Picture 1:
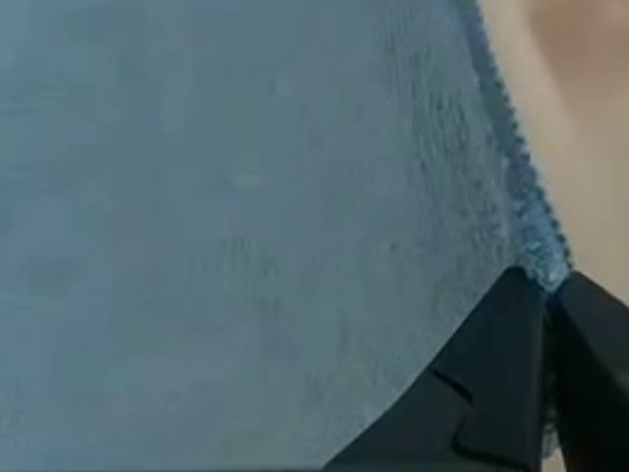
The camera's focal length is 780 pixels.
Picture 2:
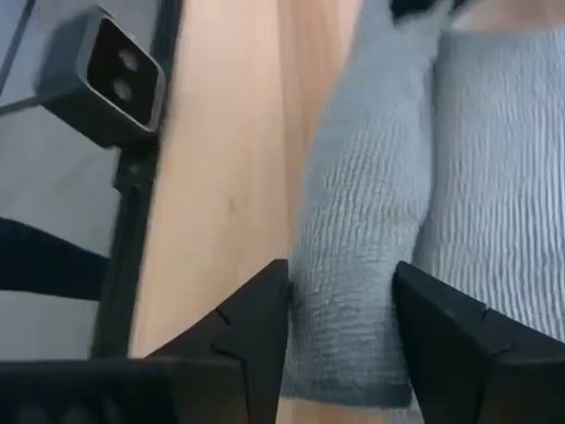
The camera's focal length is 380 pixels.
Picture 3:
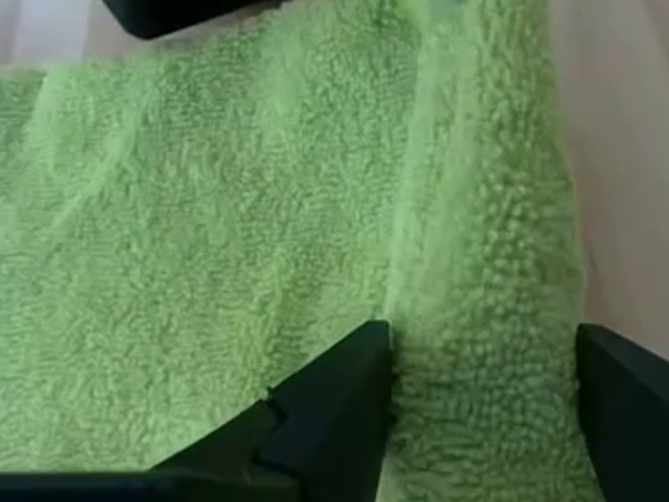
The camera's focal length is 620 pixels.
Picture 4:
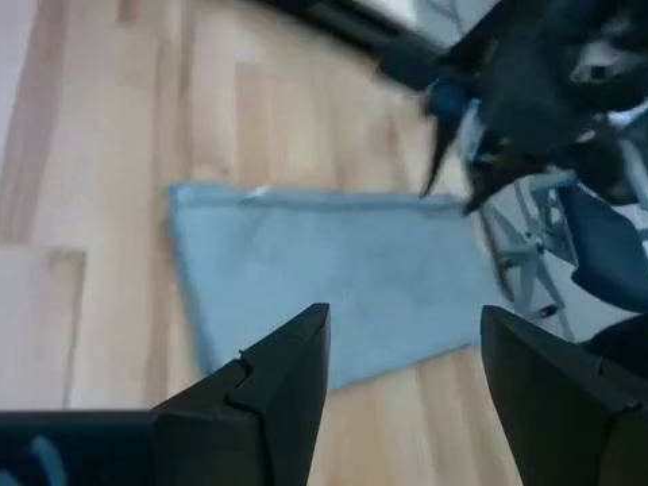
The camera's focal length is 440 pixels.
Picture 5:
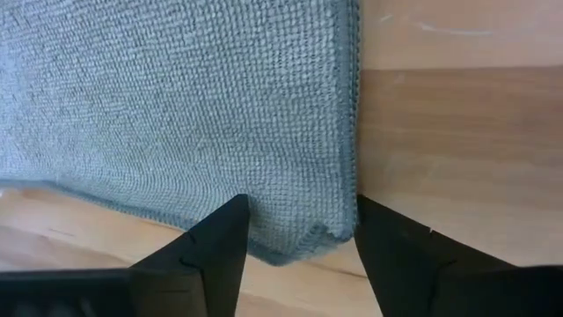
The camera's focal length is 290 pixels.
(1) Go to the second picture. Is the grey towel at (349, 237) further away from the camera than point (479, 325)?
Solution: yes
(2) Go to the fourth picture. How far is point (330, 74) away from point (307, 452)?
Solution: My estimate is 408 mm.
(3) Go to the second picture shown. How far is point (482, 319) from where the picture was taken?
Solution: 68 mm, roughly.
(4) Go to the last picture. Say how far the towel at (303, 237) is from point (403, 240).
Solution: 48 mm
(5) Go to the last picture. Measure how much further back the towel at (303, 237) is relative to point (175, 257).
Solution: Approximately 54 mm.
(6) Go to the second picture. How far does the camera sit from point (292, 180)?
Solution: Approximately 172 mm.
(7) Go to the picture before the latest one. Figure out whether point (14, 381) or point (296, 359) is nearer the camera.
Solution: Should be point (296, 359).
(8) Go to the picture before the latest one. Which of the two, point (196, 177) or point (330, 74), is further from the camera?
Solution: Point (330, 74).
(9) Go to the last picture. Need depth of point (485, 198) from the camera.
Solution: Looks like 91 mm.
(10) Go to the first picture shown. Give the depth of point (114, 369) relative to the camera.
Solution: Roughly 267 mm.
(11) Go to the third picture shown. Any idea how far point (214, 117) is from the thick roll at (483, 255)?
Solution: Estimated: 109 mm.
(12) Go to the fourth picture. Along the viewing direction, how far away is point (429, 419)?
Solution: The camera is 316 mm from point (429, 419).
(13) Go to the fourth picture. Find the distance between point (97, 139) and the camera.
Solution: 278 mm, roughly.
